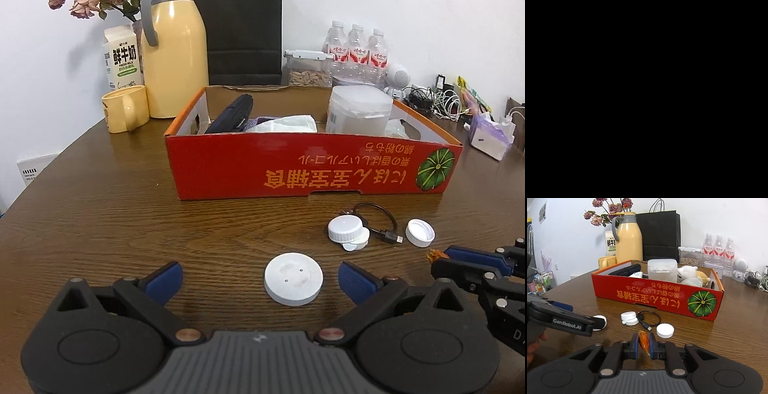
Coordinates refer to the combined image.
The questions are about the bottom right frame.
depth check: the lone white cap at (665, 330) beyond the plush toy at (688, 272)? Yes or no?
No.

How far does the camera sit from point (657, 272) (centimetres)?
25.5 centimetres.

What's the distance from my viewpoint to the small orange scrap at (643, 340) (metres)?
0.124 metres.

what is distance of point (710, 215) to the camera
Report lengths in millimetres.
513 millimetres.

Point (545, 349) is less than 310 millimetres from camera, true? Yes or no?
Yes.

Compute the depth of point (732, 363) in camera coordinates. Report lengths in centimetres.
5.1 centimetres.

